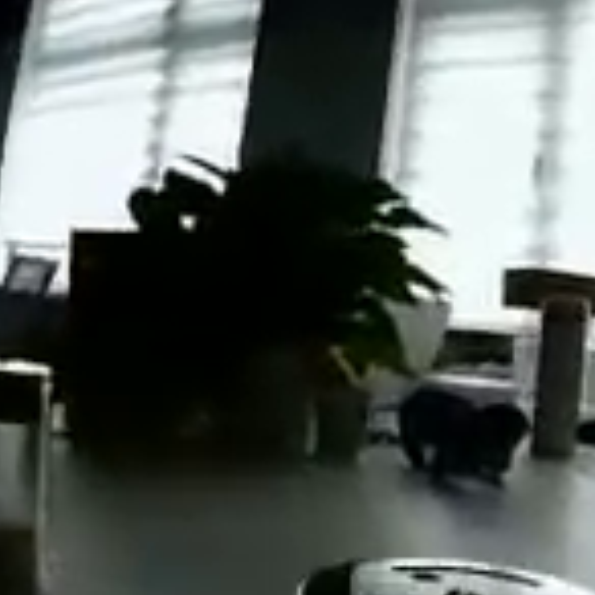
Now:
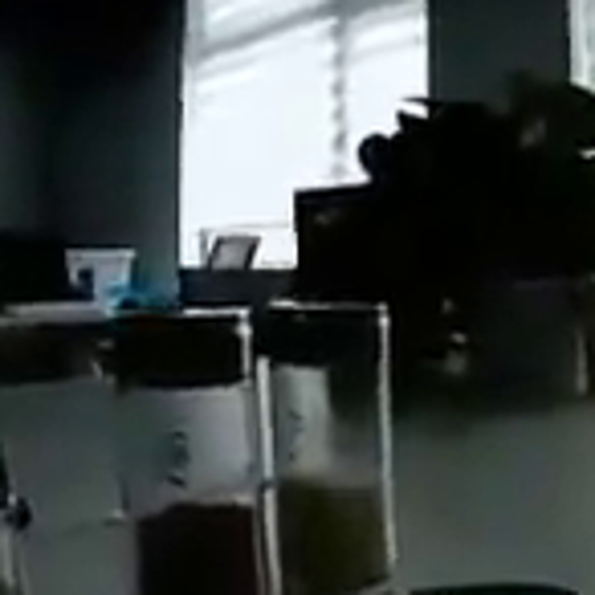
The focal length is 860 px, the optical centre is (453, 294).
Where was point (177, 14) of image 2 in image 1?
[19, 22]
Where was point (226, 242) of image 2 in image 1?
[25, 262]
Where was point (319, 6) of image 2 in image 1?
[153, 35]
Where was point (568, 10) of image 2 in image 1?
[390, 73]
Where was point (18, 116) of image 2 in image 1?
out of view
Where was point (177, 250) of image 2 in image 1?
out of view
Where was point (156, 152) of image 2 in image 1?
out of view
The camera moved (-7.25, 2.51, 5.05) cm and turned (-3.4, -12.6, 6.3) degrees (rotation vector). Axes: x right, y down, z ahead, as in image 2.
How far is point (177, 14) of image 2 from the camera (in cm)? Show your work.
Same point in image 1: (19, 22)
Lens distortion: too large to triangulate
Estimated depth ≈ 424.1 cm
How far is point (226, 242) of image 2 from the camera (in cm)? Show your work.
Same point in image 1: (25, 262)
Lens distortion: too large to triangulate
Estimated depth ≈ 254.8 cm
